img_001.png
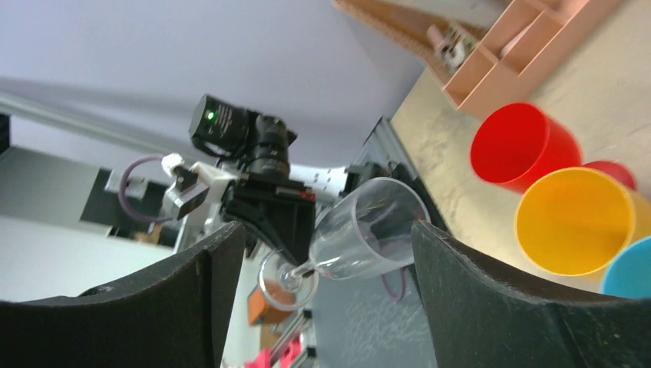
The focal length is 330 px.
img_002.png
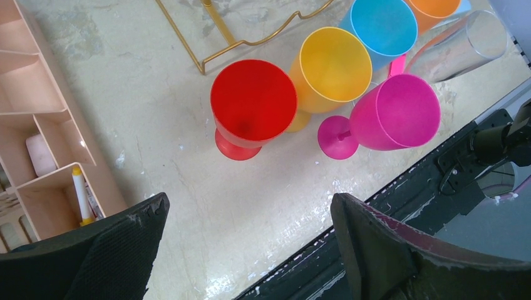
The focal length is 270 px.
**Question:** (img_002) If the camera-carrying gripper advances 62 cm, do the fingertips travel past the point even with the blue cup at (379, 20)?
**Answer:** Yes.

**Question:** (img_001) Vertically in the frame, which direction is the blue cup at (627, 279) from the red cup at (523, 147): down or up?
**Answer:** Down.

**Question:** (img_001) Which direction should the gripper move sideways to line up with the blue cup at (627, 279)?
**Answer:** Right.

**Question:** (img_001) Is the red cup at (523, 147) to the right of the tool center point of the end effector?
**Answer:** Yes.

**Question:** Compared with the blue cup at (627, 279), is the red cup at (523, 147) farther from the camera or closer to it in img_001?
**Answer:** Farther.

